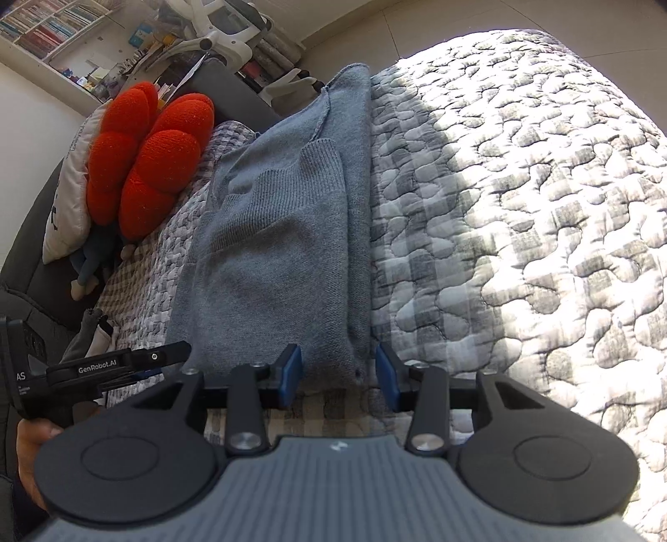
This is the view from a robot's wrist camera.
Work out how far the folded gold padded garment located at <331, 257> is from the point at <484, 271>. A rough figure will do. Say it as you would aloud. can't see any folded gold padded garment
